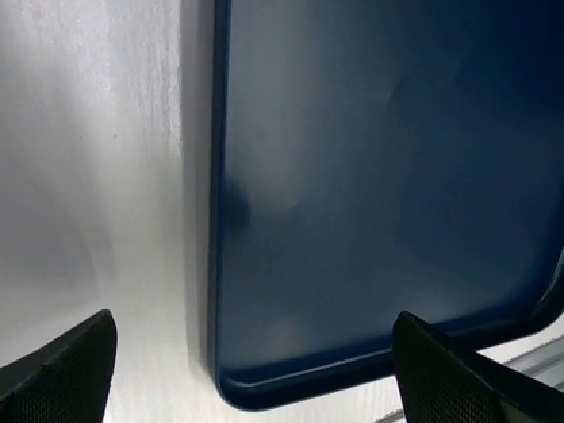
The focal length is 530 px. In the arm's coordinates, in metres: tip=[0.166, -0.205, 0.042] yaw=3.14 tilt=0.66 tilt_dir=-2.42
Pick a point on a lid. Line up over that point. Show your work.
Lid: pixel (413, 137)
Spot straight below the gripper: (207, 281)
Error right in the image ≈ 0.084 m
Error up in the image ≈ 0.038 m
Image right, in the arm's axes = (cos(yaw), sin(yaw)) = (cos(3.14), sin(3.14)) = (-1.000, 0.002)
Image up, in the arm's axes = (-sin(yaw), cos(yaw)) = (-0.002, -1.000)
Move = error right * image right + error up * image up = 0.084 * (-1.000, 0.002) + 0.038 * (-0.002, -1.000) = (-0.084, -0.038) m
Target = tip + move = (0.166, -0.205) + (-0.084, -0.038) = (0.082, -0.243) m
Distance to move = sqrt((-0.084)^2 + (-0.038)^2) = 0.092 m
Lined up to begin with (within 0.02 m)? 0.092 >= 0.02, so no
